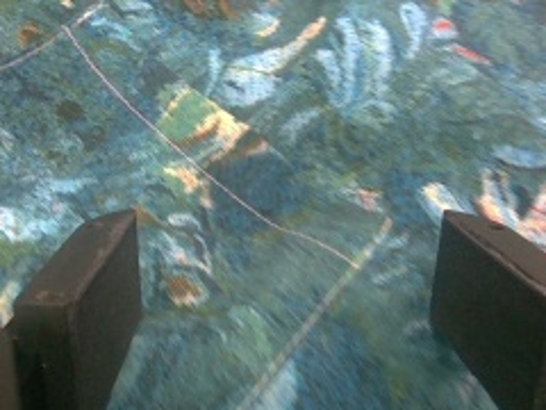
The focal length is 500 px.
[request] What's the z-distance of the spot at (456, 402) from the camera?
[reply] 0.103 m
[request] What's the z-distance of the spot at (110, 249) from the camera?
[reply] 0.082 m
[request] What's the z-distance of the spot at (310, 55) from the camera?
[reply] 0.160 m
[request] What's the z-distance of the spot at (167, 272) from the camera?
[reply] 0.123 m
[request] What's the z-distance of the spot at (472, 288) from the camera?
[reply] 0.087 m
